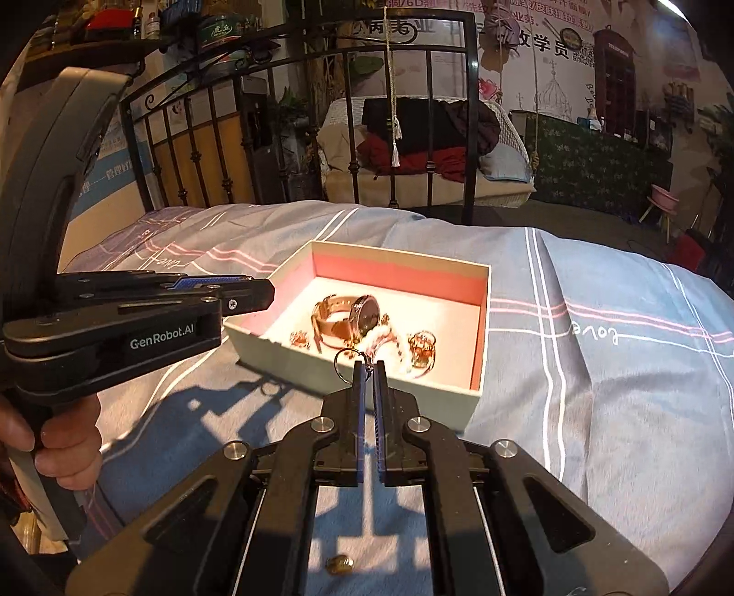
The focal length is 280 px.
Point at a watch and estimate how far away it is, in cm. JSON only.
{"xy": [363, 309], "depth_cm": 23.8}
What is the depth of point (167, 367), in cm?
21.3
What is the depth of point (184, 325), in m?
0.076
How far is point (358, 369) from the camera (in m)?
0.115
